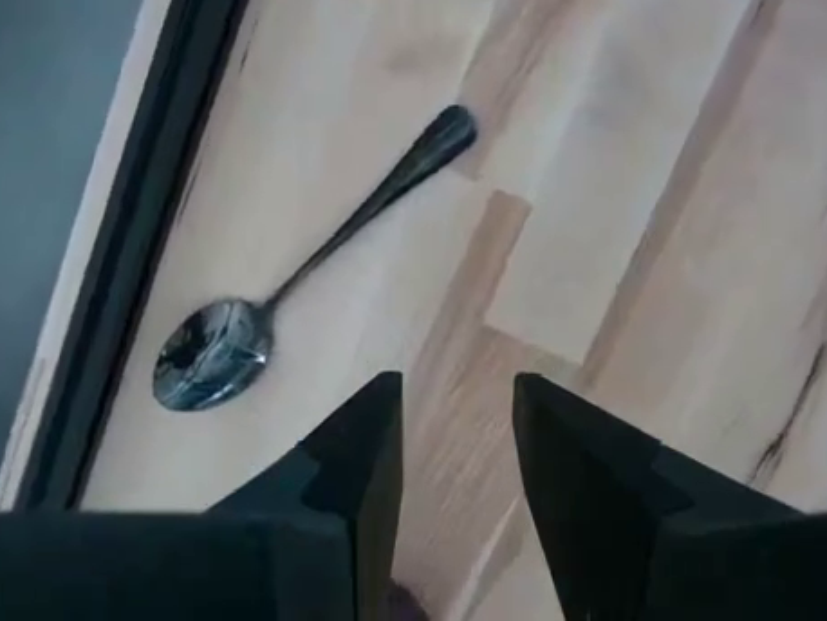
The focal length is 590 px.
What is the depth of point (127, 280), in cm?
23.8
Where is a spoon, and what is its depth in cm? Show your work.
Pixel: (306, 268)
Edge pixels: (164, 405), (463, 107)
Size in pixels = sqrt((463 - 164)**2 + (405 - 107)**2) = 422 px
Actual size ~ 16.4 cm
Depth = focal length * actual size / size in pixels = 590 * 16.4 / 422 = 22.9 cm
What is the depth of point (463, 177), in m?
0.225
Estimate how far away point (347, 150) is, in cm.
23.0
